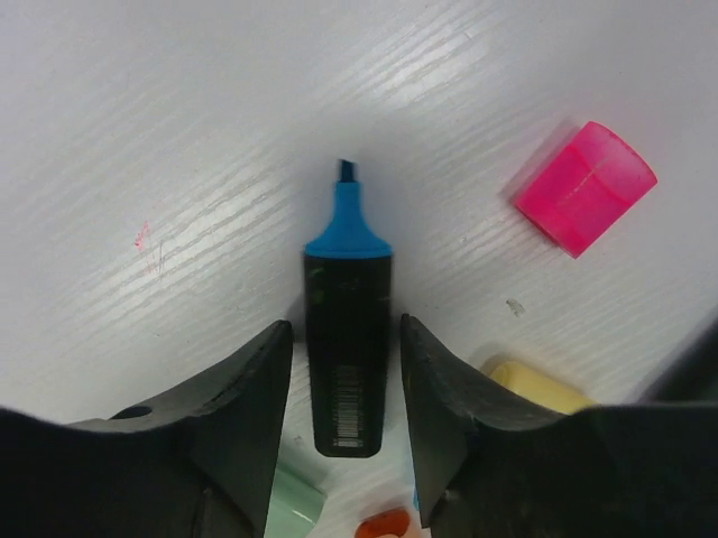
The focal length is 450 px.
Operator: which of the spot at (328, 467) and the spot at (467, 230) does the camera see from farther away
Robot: The spot at (328, 467) lies farther out.
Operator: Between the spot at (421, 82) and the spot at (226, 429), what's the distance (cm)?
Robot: Just about 10.7 cm.
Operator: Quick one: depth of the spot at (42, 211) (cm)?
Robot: Approximately 13.9 cm.
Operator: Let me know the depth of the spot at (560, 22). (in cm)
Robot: Looks like 12.4 cm.
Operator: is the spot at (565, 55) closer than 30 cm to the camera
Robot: yes
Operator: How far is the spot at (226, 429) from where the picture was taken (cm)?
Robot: 6.8 cm from the camera.
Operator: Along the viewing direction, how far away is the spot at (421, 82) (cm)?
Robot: It's roughly 12.9 cm from the lens.
